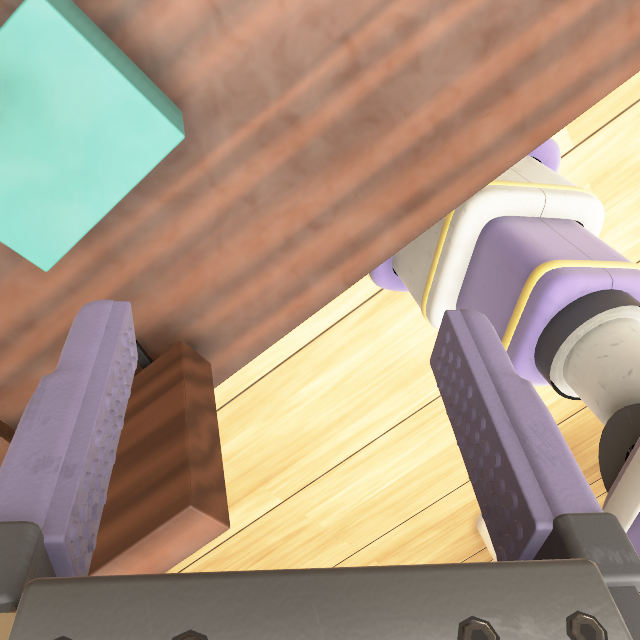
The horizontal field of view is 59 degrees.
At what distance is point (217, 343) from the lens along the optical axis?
541 mm

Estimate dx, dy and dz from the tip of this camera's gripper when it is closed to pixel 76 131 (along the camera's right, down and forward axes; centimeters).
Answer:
(-14.4, -12.0, 22.1)

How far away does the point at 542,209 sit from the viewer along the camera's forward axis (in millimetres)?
666

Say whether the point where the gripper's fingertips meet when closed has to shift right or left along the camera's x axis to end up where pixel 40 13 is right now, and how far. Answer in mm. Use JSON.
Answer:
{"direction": "left", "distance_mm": 148}

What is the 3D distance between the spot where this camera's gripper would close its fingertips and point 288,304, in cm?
40.5

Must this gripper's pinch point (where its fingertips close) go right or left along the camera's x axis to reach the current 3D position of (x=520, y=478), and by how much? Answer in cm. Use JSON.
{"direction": "right", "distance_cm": 4.0}

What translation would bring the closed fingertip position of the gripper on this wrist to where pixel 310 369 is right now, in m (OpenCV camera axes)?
(-0.020, 0.138, 1.485)

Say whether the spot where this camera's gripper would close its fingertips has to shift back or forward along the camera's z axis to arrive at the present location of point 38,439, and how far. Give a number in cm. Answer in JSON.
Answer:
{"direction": "back", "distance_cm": 4.1}

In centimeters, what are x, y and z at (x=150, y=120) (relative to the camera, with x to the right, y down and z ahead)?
(-10.7, -12.6, 35.8)

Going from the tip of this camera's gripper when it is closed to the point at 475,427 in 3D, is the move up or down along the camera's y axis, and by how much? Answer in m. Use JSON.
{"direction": "down", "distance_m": 0.018}

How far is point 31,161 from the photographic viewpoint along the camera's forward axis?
0.355 m

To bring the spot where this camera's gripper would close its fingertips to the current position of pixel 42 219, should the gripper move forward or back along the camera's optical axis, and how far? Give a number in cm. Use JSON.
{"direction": "forward", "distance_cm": 24.7}

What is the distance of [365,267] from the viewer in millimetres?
530

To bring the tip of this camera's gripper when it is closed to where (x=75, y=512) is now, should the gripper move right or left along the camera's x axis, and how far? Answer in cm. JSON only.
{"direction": "left", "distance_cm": 2.9}

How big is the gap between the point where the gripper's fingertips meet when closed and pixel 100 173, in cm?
29.2

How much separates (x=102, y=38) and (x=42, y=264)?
154mm

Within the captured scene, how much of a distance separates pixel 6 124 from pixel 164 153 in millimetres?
92

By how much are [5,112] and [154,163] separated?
0.088 m

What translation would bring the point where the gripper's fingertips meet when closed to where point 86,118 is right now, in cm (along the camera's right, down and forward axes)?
(-13.7, -12.7, 21.8)

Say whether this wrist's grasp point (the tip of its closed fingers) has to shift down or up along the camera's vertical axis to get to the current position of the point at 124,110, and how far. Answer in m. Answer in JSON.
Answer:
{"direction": "up", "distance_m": 0.133}
